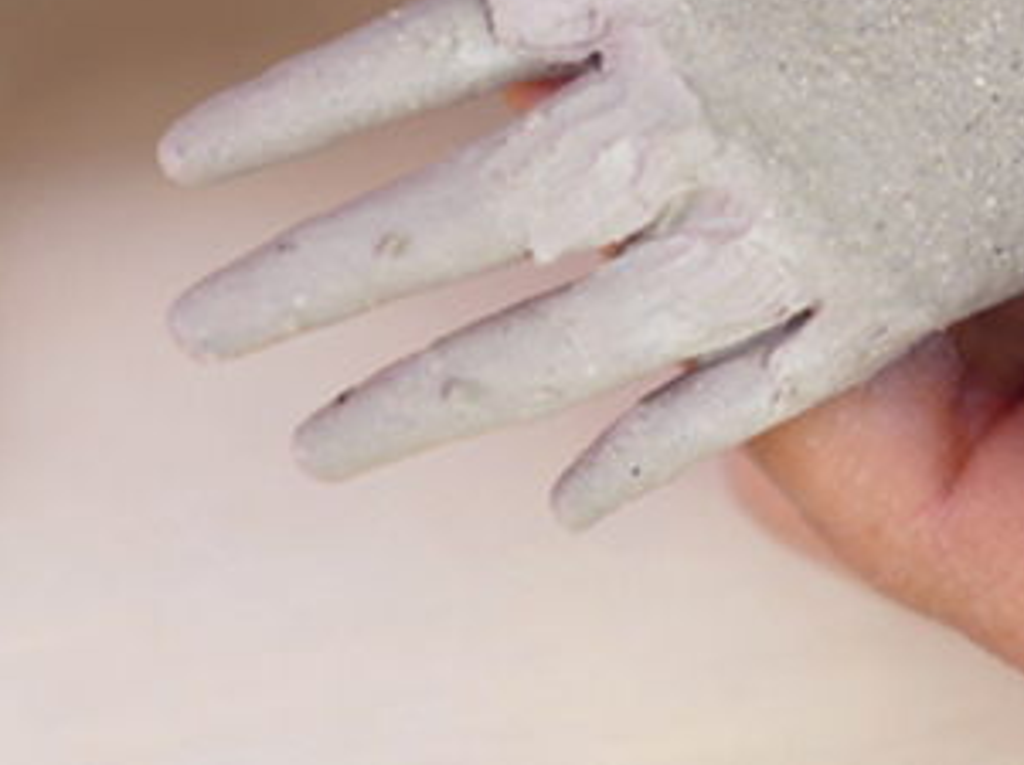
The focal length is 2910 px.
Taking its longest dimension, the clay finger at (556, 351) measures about 3.7 cm.
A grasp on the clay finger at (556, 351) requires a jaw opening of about 0.8 cm.
